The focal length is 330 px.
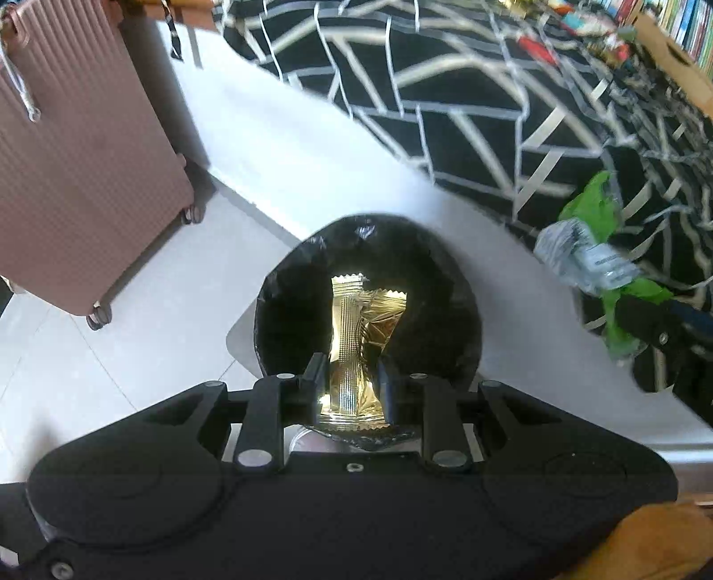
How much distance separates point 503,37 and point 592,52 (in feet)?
0.567

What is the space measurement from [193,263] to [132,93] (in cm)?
49.3

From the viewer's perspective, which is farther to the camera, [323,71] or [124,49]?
[124,49]

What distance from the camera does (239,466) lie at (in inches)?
2.22

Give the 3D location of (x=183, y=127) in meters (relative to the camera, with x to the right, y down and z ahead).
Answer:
(-0.451, -0.407, 0.730)

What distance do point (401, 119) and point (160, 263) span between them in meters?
0.816

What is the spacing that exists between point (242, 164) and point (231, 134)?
91 millimetres

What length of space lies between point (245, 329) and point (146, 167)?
455 mm

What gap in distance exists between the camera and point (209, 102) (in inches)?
22.20

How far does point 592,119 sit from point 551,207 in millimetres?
93

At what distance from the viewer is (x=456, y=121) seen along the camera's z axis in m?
0.246

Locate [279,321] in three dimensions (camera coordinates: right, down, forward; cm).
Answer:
(-10.1, 5.4, 44.5)

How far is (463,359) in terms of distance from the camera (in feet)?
1.370

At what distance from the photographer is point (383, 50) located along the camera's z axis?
0.756 ft

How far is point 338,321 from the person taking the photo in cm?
15.5

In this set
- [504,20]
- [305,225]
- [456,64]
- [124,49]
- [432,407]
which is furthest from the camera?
[305,225]

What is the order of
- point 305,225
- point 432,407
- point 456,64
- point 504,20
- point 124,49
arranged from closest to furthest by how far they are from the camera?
point 432,407, point 456,64, point 504,20, point 124,49, point 305,225

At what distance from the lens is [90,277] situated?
651mm

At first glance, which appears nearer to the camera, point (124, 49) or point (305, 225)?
point (124, 49)

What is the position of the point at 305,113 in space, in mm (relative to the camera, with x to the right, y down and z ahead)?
(-68, -235, 421)

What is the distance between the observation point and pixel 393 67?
0.780 feet

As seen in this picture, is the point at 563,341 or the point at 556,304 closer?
the point at 556,304

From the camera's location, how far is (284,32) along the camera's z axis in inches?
10.32
